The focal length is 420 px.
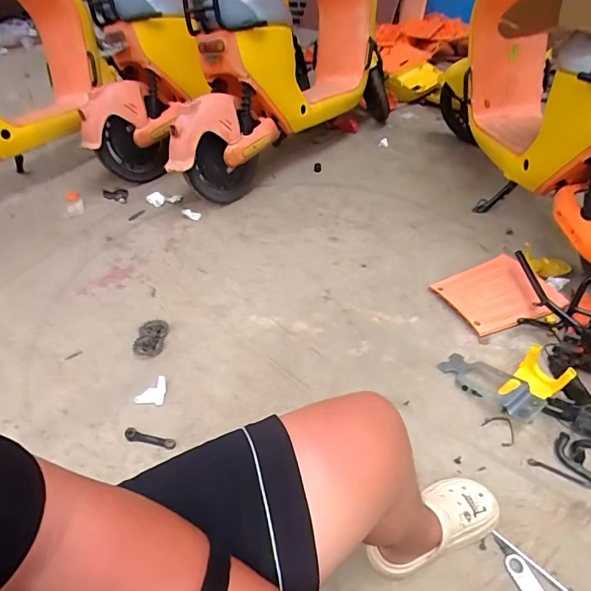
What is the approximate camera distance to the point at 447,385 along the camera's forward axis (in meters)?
1.09

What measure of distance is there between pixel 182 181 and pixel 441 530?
4.835 feet

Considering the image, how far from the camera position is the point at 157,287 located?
1362mm

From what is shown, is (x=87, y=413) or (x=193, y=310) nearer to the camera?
(x=87, y=413)

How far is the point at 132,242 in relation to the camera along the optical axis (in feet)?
4.95

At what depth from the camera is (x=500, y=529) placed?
0.84m

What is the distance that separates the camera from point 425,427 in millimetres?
1007

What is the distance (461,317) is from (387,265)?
317mm

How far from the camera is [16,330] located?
127.0 cm

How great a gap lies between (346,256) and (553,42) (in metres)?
1.20

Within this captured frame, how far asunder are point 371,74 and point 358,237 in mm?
1074

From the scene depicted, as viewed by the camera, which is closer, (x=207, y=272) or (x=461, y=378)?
(x=461, y=378)

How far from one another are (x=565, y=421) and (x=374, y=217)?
3.184 ft

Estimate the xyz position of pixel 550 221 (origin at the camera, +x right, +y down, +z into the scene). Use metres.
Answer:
(0.903, -0.262, 1.480)

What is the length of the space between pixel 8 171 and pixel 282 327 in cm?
158.3

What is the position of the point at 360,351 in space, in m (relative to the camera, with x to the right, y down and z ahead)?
(0.184, 0.157, 1.179)

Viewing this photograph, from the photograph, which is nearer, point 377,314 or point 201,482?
point 201,482

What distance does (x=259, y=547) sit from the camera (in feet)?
1.42

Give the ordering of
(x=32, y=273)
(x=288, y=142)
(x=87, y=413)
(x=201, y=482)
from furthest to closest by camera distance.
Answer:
(x=288, y=142) → (x=32, y=273) → (x=87, y=413) → (x=201, y=482)

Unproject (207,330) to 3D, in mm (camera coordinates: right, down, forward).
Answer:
(-262, 103, 1249)

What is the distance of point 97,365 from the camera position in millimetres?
1168

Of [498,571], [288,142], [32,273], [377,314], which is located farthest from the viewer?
[288,142]

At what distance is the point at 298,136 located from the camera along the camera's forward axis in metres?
2.01
